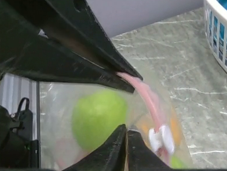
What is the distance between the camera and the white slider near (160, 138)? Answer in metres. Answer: 0.115
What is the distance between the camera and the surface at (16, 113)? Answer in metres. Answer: 0.539
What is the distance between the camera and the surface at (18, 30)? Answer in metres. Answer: 0.089
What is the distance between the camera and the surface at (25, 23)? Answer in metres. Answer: 0.092
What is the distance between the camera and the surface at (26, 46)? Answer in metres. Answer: 0.096
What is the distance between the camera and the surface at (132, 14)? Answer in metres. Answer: 0.622
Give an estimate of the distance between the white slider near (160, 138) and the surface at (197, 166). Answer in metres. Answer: 0.301
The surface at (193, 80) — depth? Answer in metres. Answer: 0.475
